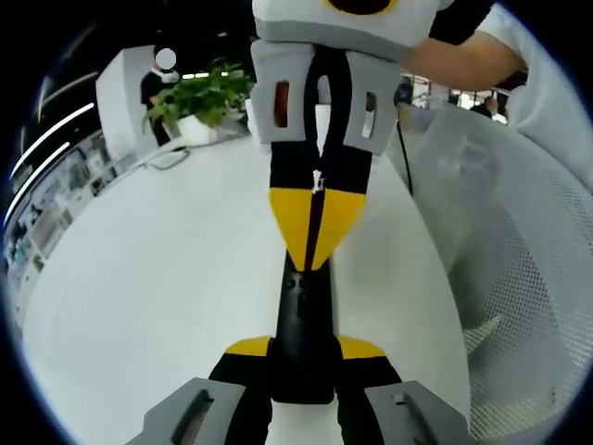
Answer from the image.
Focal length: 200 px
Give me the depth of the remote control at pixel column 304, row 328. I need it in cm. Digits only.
12
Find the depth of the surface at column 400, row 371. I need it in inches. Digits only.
4
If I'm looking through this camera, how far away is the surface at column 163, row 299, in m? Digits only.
0.15
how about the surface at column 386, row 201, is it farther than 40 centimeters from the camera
No.
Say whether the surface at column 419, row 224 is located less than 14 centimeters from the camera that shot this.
No.
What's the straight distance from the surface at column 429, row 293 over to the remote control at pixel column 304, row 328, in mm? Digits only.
108
